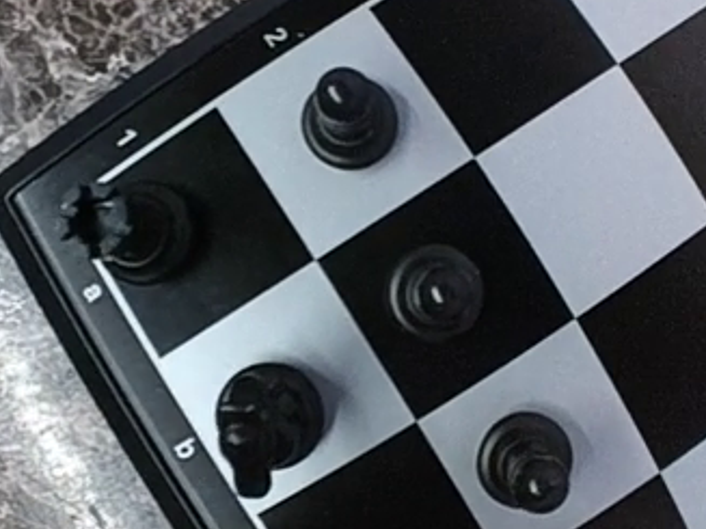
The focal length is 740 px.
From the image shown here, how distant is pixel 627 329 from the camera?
0.394ft

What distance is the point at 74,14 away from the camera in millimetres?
142

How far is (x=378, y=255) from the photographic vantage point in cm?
12.2

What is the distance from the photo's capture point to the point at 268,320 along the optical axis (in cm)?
12.2

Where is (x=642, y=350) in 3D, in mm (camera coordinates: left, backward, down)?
(-50, -120, 14)

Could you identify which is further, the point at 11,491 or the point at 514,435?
the point at 11,491

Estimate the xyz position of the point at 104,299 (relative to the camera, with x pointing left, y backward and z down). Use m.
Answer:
(0.043, -0.123, 0.006)

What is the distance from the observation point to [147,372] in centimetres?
12.3

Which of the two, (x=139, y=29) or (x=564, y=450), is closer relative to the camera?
(x=564, y=450)

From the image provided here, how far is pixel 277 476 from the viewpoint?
0.398 ft

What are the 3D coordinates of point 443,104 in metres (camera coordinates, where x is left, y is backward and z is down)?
(-0.016, -0.122, -0.027)

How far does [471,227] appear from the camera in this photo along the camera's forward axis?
0.12m

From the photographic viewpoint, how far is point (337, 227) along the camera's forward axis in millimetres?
122

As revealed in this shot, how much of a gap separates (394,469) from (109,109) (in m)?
0.08

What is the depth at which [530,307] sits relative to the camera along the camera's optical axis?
12.1cm

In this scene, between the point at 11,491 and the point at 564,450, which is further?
the point at 11,491

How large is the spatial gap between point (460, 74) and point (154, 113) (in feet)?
0.17

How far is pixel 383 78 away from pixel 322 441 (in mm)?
62

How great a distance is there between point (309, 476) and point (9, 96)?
0.324 ft

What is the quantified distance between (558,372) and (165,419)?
0.07 m

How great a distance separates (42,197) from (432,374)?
2.95 inches
